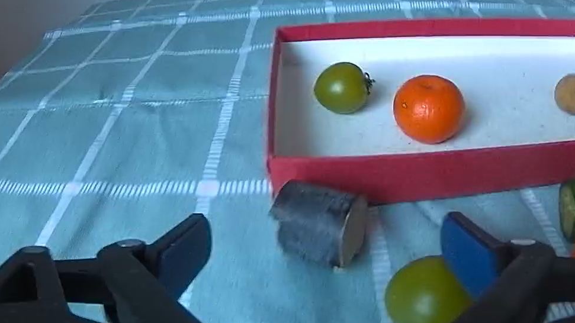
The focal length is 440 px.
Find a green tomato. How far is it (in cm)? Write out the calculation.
Position in the image: (341, 87)
Opposite edges: (323, 71), (363, 105)
Apparent size = √((363 - 323)² + (105 - 71)²) = 52 px
Actual size ≈ 3.5 cm
Depth = focal length × actual size / apparent size = 440 × 3.5 / 52 = 29.6 cm
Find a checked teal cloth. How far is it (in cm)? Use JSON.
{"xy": [131, 124], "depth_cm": 30.4}
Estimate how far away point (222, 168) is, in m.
0.258
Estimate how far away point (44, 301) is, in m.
0.064
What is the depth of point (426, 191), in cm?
22.0
